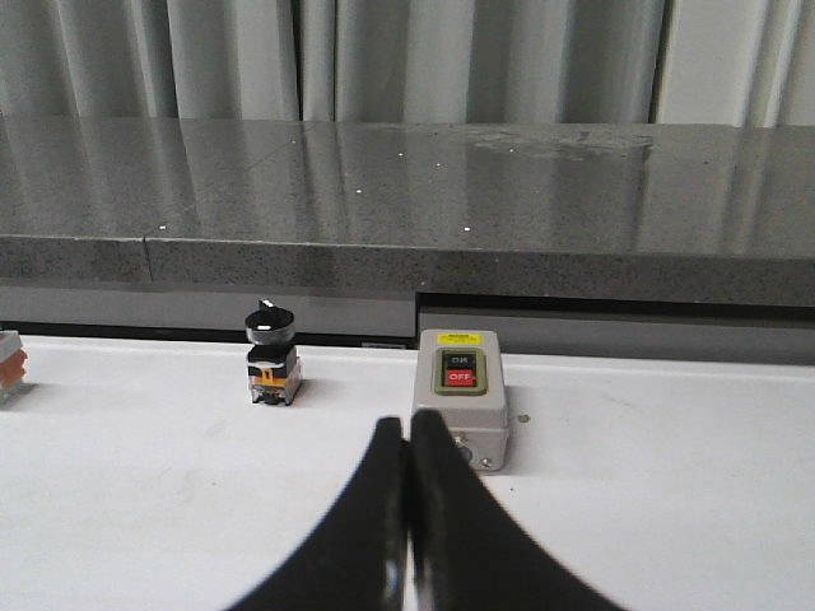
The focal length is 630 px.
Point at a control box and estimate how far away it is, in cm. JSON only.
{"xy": [460, 374], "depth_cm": 40.2}
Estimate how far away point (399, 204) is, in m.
0.608
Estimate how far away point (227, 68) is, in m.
1.093
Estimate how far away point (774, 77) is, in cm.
95.6
